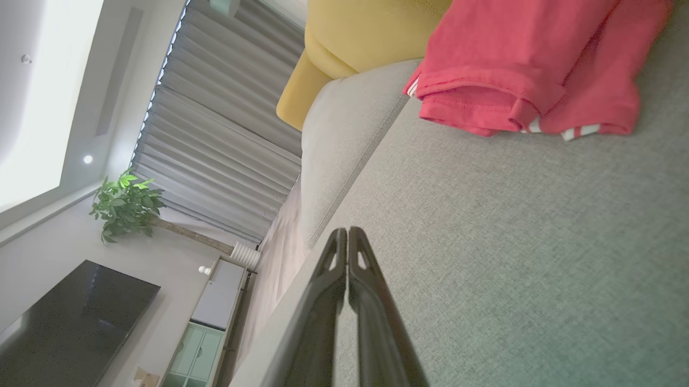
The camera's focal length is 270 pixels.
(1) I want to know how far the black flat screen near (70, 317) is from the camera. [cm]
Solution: 193.1
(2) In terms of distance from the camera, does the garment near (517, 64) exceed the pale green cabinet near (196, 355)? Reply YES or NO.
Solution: NO
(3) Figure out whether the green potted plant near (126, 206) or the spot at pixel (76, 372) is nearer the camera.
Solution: spot at pixel (76, 372)
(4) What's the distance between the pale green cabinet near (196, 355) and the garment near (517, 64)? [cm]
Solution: 255.0
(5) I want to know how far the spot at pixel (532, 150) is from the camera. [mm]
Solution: 165
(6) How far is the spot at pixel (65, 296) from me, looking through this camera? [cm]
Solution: 202.3
